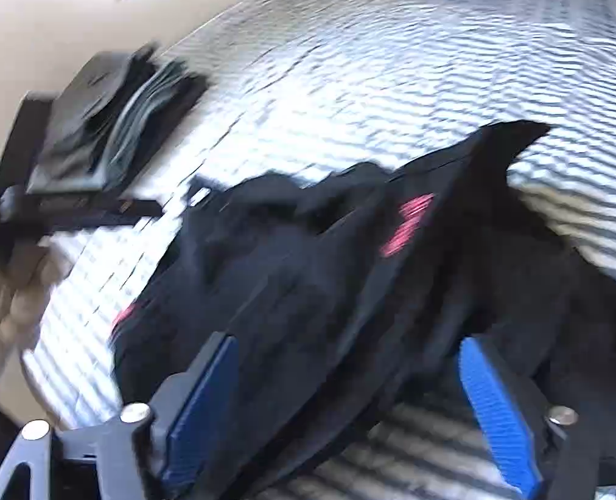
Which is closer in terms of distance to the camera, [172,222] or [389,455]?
[389,455]

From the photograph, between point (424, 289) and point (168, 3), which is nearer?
point (424, 289)

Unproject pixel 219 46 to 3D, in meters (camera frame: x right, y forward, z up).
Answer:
(-0.204, 0.722, 0.441)

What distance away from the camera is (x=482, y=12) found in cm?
59.4

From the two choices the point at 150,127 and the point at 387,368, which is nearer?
the point at 387,368

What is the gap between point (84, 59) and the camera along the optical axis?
600 millimetres

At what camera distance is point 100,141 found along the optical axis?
472 millimetres

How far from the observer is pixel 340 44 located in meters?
0.595

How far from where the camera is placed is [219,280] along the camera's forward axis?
31.8 cm

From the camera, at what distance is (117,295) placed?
1.280ft

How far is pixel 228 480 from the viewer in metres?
0.217

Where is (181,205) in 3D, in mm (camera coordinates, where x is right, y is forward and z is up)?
(-158, 448, 54)

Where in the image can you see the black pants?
(346, 292)

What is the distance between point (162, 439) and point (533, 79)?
58.2cm

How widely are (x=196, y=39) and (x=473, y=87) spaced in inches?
26.03

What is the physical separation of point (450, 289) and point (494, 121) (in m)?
0.274

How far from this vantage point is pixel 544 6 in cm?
60.9

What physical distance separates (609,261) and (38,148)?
18.88 inches
